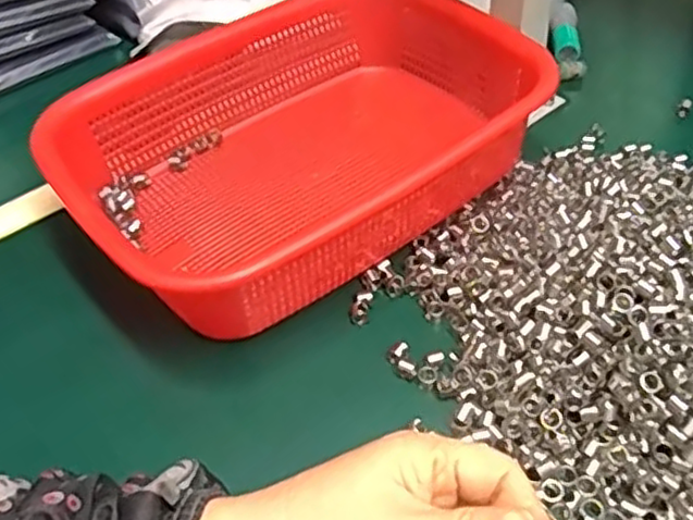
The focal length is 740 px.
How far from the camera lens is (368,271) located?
43.6 centimetres

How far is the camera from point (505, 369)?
37.3 cm

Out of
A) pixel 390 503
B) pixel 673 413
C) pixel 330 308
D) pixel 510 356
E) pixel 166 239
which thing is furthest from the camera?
pixel 166 239

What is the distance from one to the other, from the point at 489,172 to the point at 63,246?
0.276 m

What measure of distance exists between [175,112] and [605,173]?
0.956ft

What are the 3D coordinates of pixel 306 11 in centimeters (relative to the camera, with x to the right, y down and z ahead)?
(-2.9, -18.0, 53.4)

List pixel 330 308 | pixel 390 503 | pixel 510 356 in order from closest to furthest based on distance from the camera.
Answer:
1. pixel 390 503
2. pixel 510 356
3. pixel 330 308

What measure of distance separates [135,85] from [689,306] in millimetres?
358

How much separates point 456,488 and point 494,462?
1.7cm

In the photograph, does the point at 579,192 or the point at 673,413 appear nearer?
the point at 673,413

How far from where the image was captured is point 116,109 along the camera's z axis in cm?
48.4

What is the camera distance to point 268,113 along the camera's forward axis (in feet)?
1.801

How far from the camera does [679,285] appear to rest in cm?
36.4

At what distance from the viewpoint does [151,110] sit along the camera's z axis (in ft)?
1.646

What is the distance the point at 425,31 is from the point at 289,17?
10.0 centimetres

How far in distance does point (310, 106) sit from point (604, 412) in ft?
1.044

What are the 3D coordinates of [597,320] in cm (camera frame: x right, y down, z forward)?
(12.6, 3.0, 36.3)

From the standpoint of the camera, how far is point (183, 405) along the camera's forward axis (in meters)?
0.409

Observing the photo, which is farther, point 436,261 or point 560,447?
point 436,261

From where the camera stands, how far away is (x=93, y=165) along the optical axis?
48.0cm

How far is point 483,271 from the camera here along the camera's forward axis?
1.349ft

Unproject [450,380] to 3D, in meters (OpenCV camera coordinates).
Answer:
(0.054, 0.062, 0.380)
